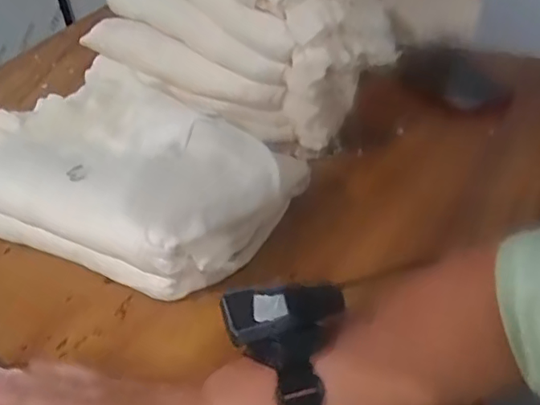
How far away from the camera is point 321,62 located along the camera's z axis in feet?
1.728

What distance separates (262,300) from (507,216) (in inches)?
16.27

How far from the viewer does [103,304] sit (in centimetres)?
48.1

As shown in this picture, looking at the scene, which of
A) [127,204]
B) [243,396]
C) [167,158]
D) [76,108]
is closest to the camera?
[243,396]

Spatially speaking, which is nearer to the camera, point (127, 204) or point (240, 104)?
point (127, 204)

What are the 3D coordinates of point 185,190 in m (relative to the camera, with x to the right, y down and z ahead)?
(-0.069, -0.010, 0.464)

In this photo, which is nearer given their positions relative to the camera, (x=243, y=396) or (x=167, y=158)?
(x=243, y=396)

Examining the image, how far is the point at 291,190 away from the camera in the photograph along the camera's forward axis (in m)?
0.534

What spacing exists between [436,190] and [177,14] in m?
0.329

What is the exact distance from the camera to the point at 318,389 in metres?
0.328

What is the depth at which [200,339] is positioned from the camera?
47.2 cm

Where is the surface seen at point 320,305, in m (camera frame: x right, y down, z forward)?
(0.029, 0.059, 0.329)

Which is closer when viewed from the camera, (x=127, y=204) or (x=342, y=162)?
(x=127, y=204)

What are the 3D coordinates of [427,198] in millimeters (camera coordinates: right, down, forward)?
(166, -5, 610)

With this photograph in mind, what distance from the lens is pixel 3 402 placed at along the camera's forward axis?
1.134 ft

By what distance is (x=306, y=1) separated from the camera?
0.518 m

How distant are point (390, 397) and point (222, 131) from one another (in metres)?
0.288

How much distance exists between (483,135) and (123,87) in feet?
1.275

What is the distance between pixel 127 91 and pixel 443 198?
35.1 cm

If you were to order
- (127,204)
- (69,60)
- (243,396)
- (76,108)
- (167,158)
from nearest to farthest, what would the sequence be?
(243,396) < (127,204) < (167,158) < (76,108) < (69,60)

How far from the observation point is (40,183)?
0.476 m

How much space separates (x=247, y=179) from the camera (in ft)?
1.561

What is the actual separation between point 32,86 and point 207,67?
29.9cm
